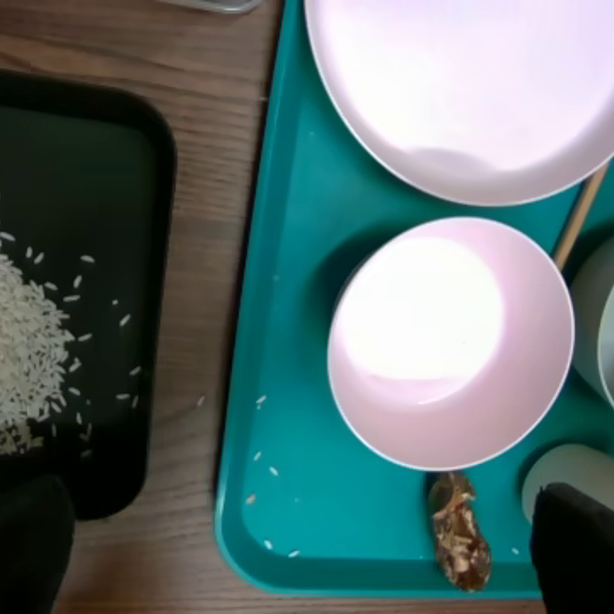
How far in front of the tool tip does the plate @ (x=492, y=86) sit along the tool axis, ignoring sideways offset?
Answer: About 225 millimeters.
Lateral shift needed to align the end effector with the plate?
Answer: For the plate: 93 millimeters right.
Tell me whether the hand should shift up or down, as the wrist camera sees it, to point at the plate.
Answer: Nudge it up.
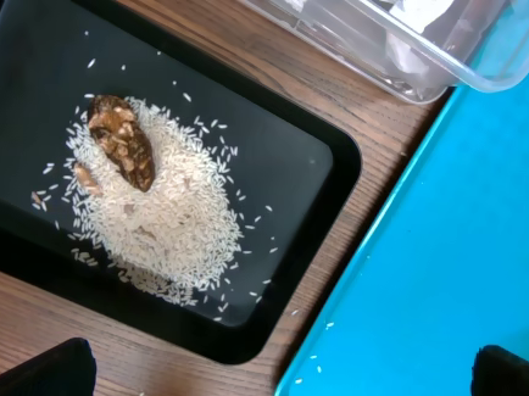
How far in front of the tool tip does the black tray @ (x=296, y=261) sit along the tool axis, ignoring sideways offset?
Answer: About 193 millimeters.
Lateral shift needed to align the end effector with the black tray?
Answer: For the black tray: 9 millimeters right.
